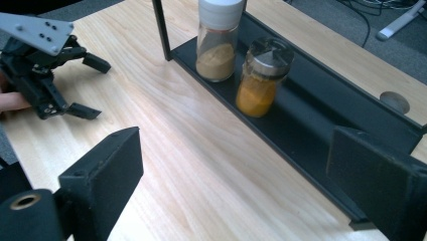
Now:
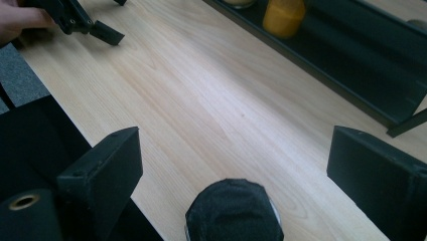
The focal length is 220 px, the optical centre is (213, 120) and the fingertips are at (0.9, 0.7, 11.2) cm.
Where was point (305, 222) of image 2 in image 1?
out of view
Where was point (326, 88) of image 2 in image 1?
[294, 172]
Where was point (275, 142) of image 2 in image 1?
[236, 233]
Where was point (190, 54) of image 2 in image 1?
[164, 130]
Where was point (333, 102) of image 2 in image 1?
[299, 188]
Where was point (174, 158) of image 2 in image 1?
out of view
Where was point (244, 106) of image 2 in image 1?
[209, 191]
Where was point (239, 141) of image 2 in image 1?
[200, 231]
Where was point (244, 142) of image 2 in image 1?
[205, 232]
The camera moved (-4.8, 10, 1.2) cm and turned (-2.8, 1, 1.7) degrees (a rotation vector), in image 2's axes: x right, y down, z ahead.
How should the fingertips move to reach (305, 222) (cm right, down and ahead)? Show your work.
In image 1: out of view, so can't triangulate
Depth ≈ 22.6 cm
Right of the camera ≈ 9.6 cm
Down from the camera ≈ 10.6 cm
Offset = (right, down, depth) − fingertips = (9.6, 10.6, 22.6) − (0.9, 0.7, 11.2) = (8.7, 9.9, 11.4) cm
Between the fingers? no
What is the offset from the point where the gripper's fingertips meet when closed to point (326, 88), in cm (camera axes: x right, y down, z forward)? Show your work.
In image 1: (294, 172)
Lens distortion: small
With the camera's turn undone = (294, 172) rotated by (2.8, -1, -1.7) degrees = (290, 158)
Disparity in y = 158 − 88 = 70 px
Pixels from centre = 158 − 120 = 38 px
Depth = (focal length × move down − pixels from centre × move ahead) ÷ disparity = (220 × 10 − 38 × 1.2) ÷ 70 = (2200 − 45.6) ÷ 70 = 2154.4 ÷ 70 = 30.8 cm
Right of the camera ≈ 16.1 cm
Down from the camera ≈ -4.5 cm
Offset = (right, down, depth) − fingertips = (16.1, -4.5, 30.8) − (0.9, 0.7, 11.2) = (15.2, -5.2, 19.6) cm
Between the fingers? no
